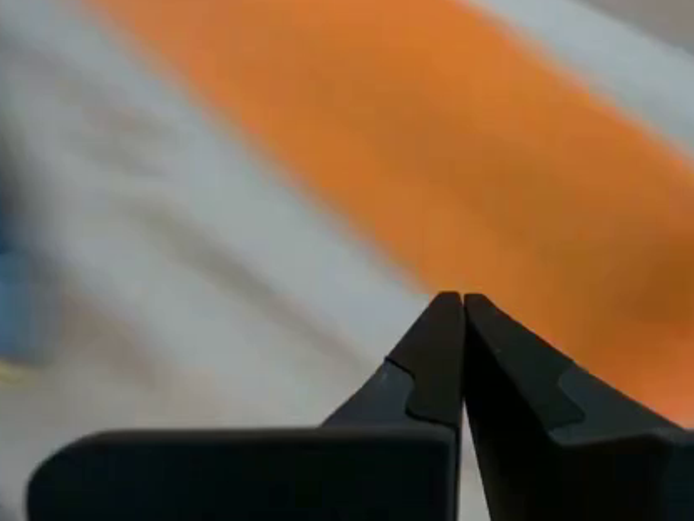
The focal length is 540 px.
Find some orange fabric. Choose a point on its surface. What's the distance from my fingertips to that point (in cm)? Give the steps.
Where the fingertips would meet: at (462, 315), depth ~ 10.9 cm
Orange fabric: at (519, 196), depth ~ 20.9 cm
Forward = object depth - fingertip depth = 20.9 - 10.9 = 10.0 cm
Right of the fingertips ~ 3.2 cm
Down from the fingertips ~ -2.9 cm
Total distance = sqrt(forward**2 + right**2 + down**2) = sqrt(10.0**2 + 3.2**2 + (-2.9)**2) = 10.9 cm
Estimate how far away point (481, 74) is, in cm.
21.0
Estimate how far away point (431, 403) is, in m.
0.063
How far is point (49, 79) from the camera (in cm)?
29.5
